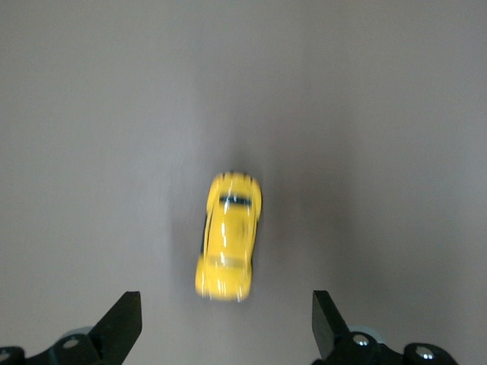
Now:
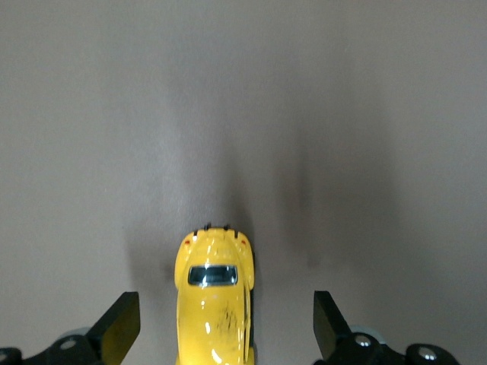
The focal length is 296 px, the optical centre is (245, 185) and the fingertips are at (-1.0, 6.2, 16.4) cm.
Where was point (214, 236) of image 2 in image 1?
[237, 178]
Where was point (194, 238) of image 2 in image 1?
[222, 176]
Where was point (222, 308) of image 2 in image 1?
[241, 220]
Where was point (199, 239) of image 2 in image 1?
[226, 178]
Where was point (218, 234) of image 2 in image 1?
[240, 177]
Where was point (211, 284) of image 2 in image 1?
[235, 204]
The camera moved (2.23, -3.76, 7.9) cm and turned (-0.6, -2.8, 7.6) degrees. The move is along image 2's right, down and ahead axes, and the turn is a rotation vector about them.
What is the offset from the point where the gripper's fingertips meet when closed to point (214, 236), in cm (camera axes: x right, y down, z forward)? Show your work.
Same point in image 1: (237, 178)
Lens distortion: small
With the camera's turn undone = (237, 178) rotated by (0.6, 2.8, -7.6) degrees = (250, 175)
Shift in y = 175 - 236 = -61 px
Pixels from centre = 175 - 185 = -10 px
Depth = (focal length · move down - pixels from centre · move ahead) / shift = (296 · (-3.76) - (-10) · 7.9) / (-61) = (-1112.96 - (-79)) / (-61) = -1033.96 / (-61) = 17.0 cm
Right of the camera = (x - centre x) · depth / focal length = (214 - 245) · 17.0 / 296 = -1.8 cm
Down from the camera = (y - centre y) · depth / focal length = (236 - 185) · 17.0 / 296 = 2.9 cm
From the fingertips = (right, down, depth) - fingertips = (-1.8, 2.9, 17.0) - (-1.0, 6.2, 16.4) = (-0.8, -3.3, 0.6) cm
Between the fingers? no
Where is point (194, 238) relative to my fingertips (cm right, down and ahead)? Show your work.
Same point in image 1: (222, 176)
Lens distortion: small
With the camera's turn undone = (222, 176) rotated by (0.6, 2.8, -7.6) degrees = (235, 175)
Shift in y = 175 - 238 = -63 px
Pixels from centre = 175 - 185 = -10 px
Depth = (focal length · move down - pixels from centre · move ahead) / shift = (296 · (-3.76) - (-10) · 7.9) / (-63) = (-1112.96 - (-79)) / (-63) = -1033.96 / (-63) = 16.4 cm
Right of the camera = (x - centre x) · depth / focal length = (194 - 245) · 16.4 / 296 = -2.8 cm
Down from the camera = (y - centre y) · depth / focal length = (238 - 185) · 16.4 / 296 = 2.9 cm
From the fingertips = (right, down, depth) - fingertips = (-2.8, 2.9, 16.4) - (-1.0, 6.2, 16.4) = (-1.8, -3.3, 0.0) cm
Between the fingers? no
